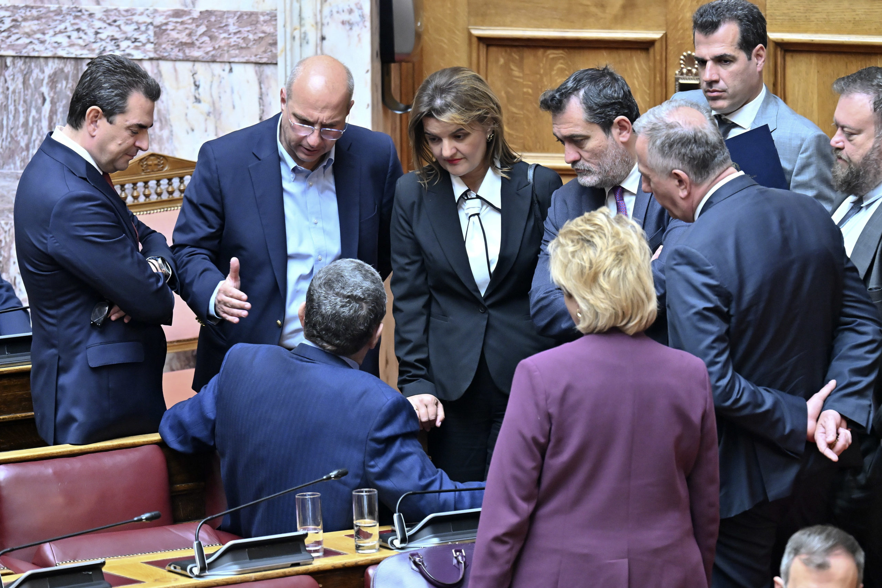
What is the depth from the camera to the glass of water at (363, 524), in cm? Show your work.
Opposite edges: (364, 488), (366, 553)
Actual size parallel to the image plane ≈ 14.3 cm
Apparent size = √((366 - 364)² + (553 - 488)²) = 65 px
Focal length ≈ 8960 px
Depth = focal length × actual size / apparent size = 8960 × 14.3 / 65 = 1971.2 cm
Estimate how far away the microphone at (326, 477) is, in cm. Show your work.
Opposite edges: (197, 571), (346, 468)
Actual size parallel to the image plane ≈ 40.0 cm
Apparent size = √((346 - 197)² + (571 - 468)²) = 181 px
Depth = focal length × actual size / apparent size = 8960 × 40.0 / 181 = 1980.1 cm
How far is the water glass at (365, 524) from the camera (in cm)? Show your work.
Opposite edges: (364, 488), (367, 553)
Actual size parallel to the image plane ≈ 14.2 cm
Apparent size = √((367 - 364)² + (553 - 488)²) = 65 px
Depth = focal length × actual size / apparent size = 8960 × 14.2 / 65 = 1957.4 cm
